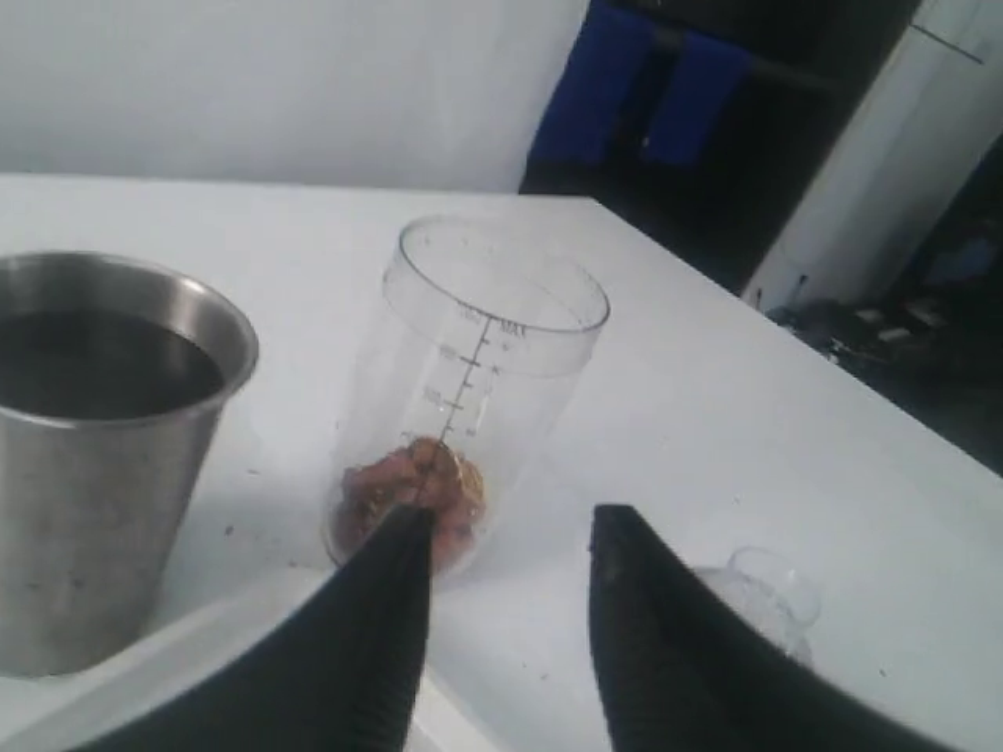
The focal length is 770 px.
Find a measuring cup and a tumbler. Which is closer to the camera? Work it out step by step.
Measuring cup: at (478, 378), depth ~ 27.8 cm
Tumbler: at (102, 447), depth ~ 20.3 cm
Depths: 20.3 < 27.8
Closer to the camera: tumbler
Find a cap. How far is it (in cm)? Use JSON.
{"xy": [756, 588], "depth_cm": 32.1}
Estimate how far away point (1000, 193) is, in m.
2.794
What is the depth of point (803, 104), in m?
2.312
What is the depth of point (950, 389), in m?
2.883
